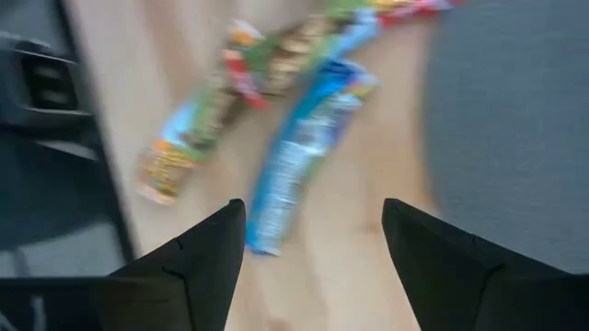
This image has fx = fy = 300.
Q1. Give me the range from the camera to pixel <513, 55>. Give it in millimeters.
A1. It's 153 mm away.

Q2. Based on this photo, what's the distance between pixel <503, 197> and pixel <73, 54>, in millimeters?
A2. Approximately 326 mm.

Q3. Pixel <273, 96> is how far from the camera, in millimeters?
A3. The depth is 195 mm.

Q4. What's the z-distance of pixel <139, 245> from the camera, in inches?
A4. Close to 9 in.

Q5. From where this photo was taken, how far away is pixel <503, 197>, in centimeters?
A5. I'd say 16 cm.

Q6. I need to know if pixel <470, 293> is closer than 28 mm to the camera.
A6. No

